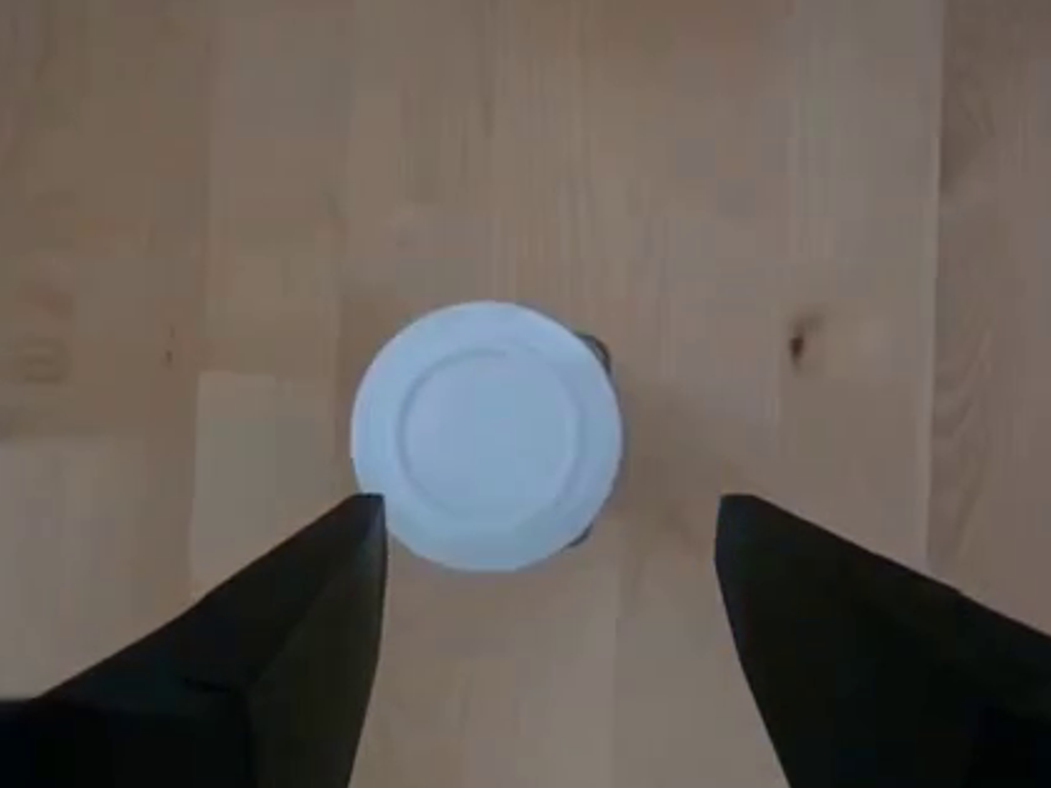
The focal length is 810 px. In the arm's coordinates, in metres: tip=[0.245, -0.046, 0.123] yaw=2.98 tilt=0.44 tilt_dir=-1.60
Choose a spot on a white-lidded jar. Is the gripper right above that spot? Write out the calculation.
White-lidded jar: pixel (489, 434)
Going straight down, the gripper lands at: (553, 526)
Gap right in the image: about -0.009 m
Gap up in the image: about 0.015 m
Image right, in the arm's axes = (cos(yaw), sin(yaw)) = (cos(2.98), sin(2.98)) = (-0.987, 0.161)
Image up, in the arm's axes = (-sin(yaw), cos(yaw)) = (-0.161, -0.987)
Move = gap right * image right + gap up * image up = -0.009 * (-0.987, 0.161) + 0.015 * (-0.161, -0.987) = (0.006, -0.016) m
Goal = tip + move = (0.245, -0.046) + (0.006, -0.016) = (0.251, -0.062) m
Distance to move = sqrt(0.006^2 + (-0.016)^2) = 0.017 m
Lined up (within 0.02 m)? 0.017 < 0.02, so yes
